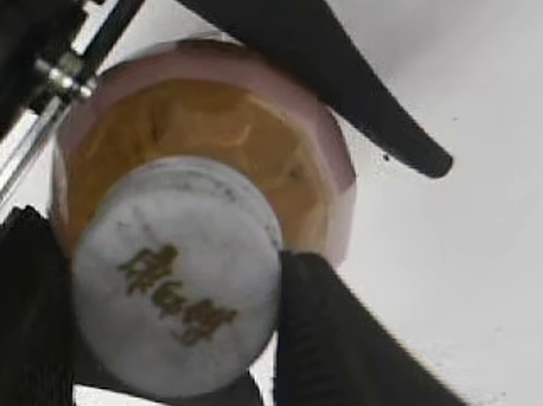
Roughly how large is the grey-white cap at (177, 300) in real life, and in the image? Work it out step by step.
True size ≈ 3.3 cm
Edge pixels: (177, 157), (177, 396)
Apparent size = 396 - 157 = 239 px
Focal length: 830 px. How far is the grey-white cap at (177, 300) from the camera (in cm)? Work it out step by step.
Distance from the camera = focal length * true size / apparent size = 830 * 3.3 / 239 = 11.5 cm
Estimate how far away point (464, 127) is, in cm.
32.0
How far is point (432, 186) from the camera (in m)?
0.32
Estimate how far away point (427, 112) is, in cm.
32.1
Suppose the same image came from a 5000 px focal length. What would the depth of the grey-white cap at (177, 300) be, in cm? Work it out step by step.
Distance from the camera = focal length * true size / apparent size = 5000 * 3.3 / 239 = 69.0 cm
